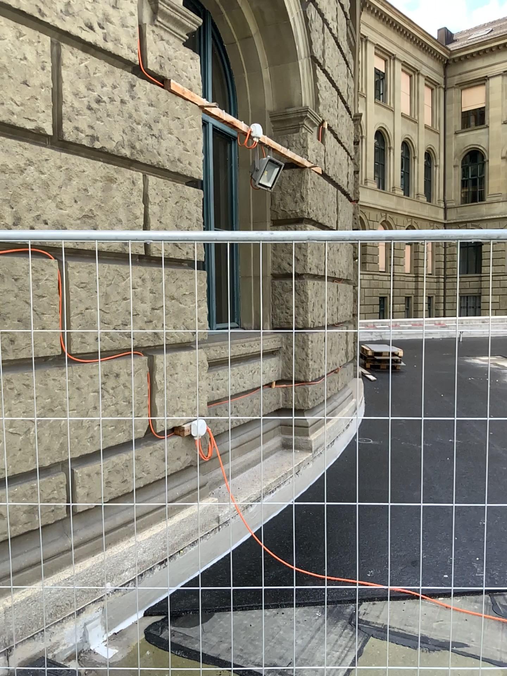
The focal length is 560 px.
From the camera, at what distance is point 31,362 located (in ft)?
7.48

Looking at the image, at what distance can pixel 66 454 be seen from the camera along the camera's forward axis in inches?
104

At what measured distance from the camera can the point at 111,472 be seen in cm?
299

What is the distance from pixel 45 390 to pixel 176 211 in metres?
1.38

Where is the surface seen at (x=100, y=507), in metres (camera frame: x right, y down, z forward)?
(-0.80, 0.88, 2.92)

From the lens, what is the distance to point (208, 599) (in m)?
3.13

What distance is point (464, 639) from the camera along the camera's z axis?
9.30ft

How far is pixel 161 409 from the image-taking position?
120 inches

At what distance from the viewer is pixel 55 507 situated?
2.63 meters

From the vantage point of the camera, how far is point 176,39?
344cm

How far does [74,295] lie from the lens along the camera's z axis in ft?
8.72

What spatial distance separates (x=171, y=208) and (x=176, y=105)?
2.01 feet

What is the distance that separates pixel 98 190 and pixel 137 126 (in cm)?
49

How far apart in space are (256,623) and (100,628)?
79 cm

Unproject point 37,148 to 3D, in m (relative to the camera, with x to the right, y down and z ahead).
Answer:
(-0.99, -0.85, 2.56)

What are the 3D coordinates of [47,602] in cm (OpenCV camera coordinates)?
(-71, 91, 193)

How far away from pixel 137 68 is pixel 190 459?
2.28 m
